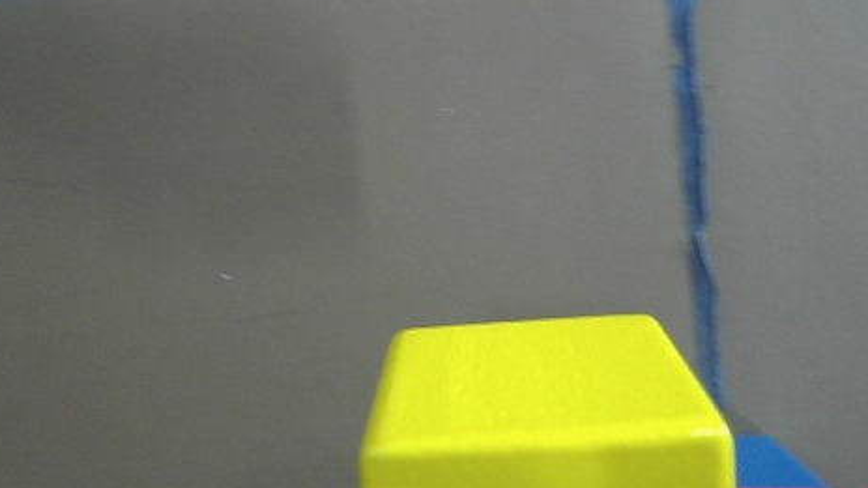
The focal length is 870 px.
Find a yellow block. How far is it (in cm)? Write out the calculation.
Location: (545, 442)
Edges: (363, 442), (732, 442)
Span in the image = 732 - 363 = 369 px
True span ~ 5.3 cm
Depth = focal length * true span / span in the image = 870 * 5.3 / 369 = 12.5 cm
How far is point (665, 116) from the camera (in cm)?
29.2
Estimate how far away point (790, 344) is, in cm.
29.6
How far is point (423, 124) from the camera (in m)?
0.284
